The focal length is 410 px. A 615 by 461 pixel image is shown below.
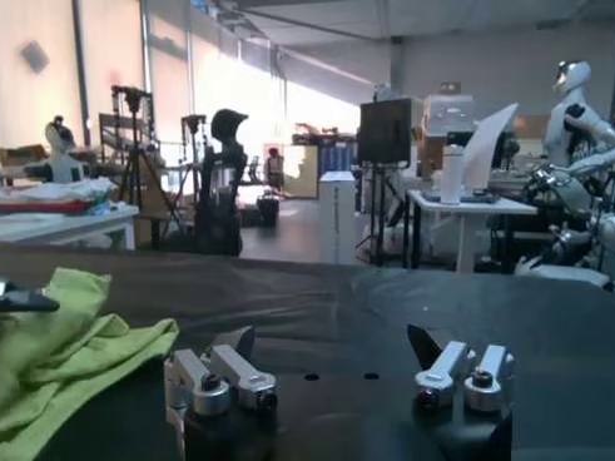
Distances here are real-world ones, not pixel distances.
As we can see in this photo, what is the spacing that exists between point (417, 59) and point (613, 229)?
6.266 meters

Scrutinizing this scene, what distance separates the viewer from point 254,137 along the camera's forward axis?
266.91 inches

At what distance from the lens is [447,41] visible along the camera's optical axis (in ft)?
22.409

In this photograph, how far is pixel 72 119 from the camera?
4.754m

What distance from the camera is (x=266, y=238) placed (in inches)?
179.12

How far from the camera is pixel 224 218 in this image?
2207mm

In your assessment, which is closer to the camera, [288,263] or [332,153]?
[288,263]

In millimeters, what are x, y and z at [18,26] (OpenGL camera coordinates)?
(-2858, 2008, -4100)

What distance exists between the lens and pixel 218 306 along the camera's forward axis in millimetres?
505

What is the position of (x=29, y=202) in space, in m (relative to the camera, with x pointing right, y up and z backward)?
(-0.787, 0.079, -1.168)

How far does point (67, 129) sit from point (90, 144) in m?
2.377

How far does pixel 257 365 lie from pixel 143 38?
6.464 meters

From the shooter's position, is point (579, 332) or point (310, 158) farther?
point (310, 158)

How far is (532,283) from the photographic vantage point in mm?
589

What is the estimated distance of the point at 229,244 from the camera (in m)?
2.254

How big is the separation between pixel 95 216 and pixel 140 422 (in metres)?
1.095

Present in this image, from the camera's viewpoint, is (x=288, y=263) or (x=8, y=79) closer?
(x=288, y=263)
